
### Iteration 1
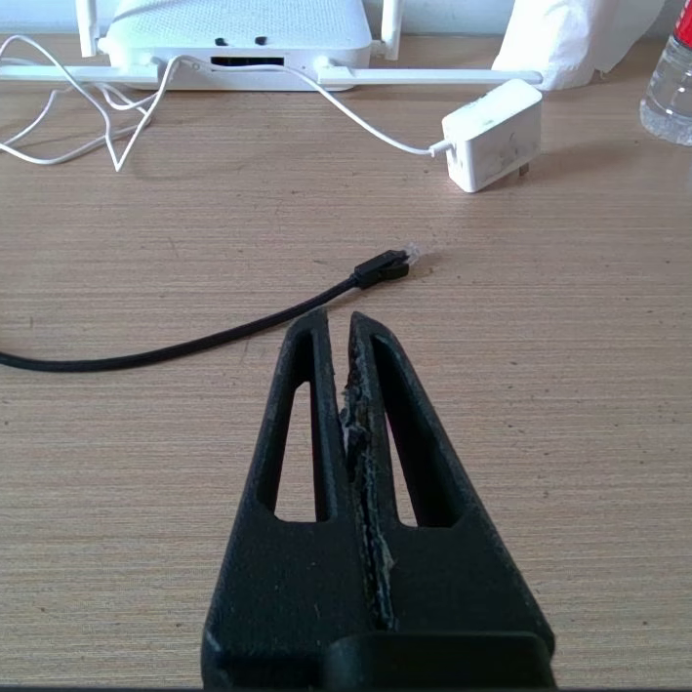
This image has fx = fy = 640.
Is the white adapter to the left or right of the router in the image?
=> right

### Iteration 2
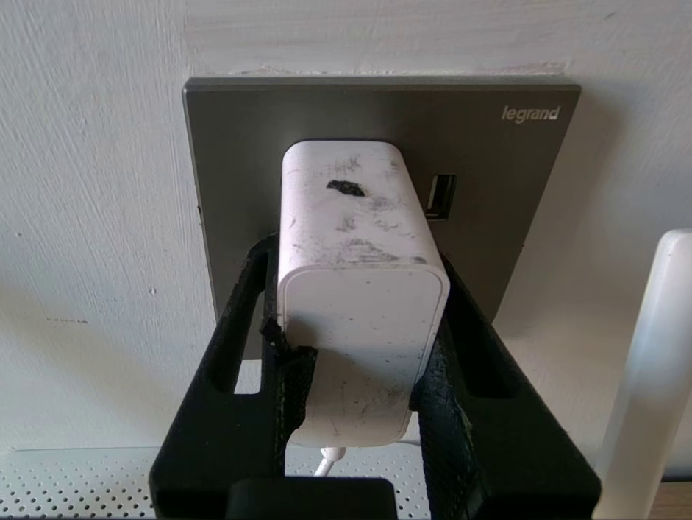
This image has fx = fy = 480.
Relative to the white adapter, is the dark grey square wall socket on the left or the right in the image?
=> right
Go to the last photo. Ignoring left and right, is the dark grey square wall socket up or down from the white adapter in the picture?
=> up
